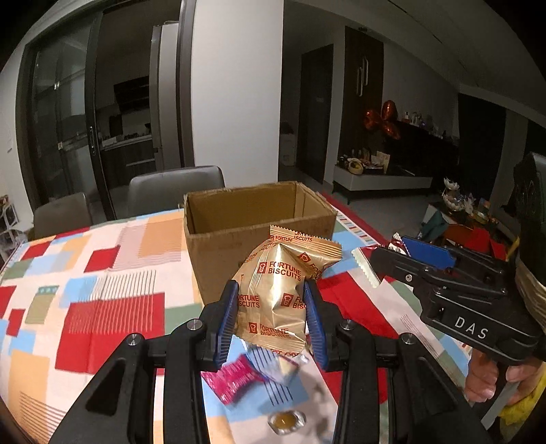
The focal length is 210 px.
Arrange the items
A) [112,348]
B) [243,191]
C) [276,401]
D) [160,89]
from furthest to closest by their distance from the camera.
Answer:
[160,89] → [243,191] → [112,348] → [276,401]

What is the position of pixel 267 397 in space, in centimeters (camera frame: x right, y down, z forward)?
(-0.4, 21.6, 21.3)

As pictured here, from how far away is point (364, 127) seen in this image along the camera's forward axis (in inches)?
87.90

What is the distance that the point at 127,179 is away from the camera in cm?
270.4

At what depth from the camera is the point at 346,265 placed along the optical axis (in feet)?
1.433

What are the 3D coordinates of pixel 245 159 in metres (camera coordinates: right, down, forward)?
(-0.175, -0.501, 1.375)

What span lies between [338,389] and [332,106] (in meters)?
2.843

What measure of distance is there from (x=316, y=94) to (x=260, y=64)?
193.2cm

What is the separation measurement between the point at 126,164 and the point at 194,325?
3.524 meters

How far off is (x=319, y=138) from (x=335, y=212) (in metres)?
2.880

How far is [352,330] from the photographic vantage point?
73mm

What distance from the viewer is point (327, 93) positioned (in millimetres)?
2298

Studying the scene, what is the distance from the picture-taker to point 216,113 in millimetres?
1141

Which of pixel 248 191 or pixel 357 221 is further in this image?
pixel 357 221

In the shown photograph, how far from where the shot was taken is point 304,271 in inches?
4.68

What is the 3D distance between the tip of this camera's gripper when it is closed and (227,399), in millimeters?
185

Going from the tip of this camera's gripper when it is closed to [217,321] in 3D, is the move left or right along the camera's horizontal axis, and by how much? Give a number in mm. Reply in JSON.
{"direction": "left", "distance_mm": 23}

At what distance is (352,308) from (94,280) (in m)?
0.558

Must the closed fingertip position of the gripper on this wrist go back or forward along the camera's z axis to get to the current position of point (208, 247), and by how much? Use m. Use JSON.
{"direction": "forward", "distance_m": 0.140}

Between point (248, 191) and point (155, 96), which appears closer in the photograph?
point (248, 191)

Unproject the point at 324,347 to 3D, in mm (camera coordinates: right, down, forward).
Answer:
(20, 44, 69)

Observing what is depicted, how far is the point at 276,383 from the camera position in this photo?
0.758 feet

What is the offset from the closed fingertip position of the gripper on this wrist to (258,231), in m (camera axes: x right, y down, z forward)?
(-0.017, -0.036, 0.153)

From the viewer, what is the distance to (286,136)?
129.34 inches

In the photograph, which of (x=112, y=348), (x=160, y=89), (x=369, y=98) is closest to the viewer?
(x=112, y=348)

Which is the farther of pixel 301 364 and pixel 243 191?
pixel 243 191

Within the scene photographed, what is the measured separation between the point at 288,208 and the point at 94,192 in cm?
158.6
